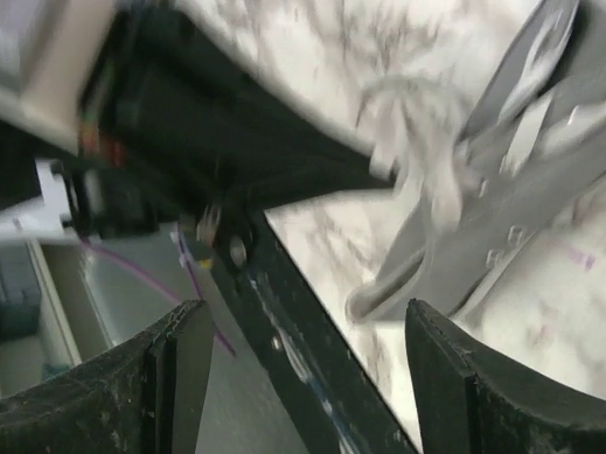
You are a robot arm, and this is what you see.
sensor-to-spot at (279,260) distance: 18.9 in
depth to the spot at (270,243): 19.2 in
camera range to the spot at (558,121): 8.1 in
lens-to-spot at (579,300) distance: 10.2 in
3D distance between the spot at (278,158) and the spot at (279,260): 10.5 in
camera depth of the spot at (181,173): 8.6 in
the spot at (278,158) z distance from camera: 8.7 in
